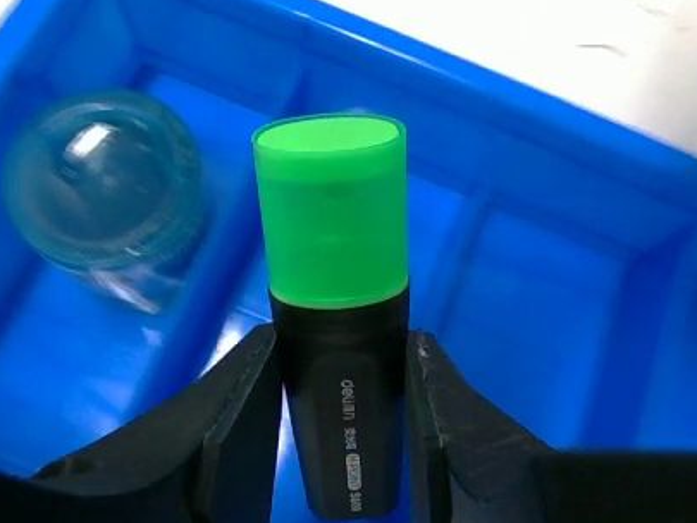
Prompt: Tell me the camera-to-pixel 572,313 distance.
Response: approximately 29.9 centimeters

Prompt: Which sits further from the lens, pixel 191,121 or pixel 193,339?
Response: pixel 191,121

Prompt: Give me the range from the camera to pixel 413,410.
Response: approximately 11.4 centimeters

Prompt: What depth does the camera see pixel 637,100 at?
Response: approximately 34.2 centimeters

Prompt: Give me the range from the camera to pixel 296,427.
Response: approximately 15.0 centimeters

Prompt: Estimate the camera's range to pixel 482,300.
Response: approximately 29.7 centimeters

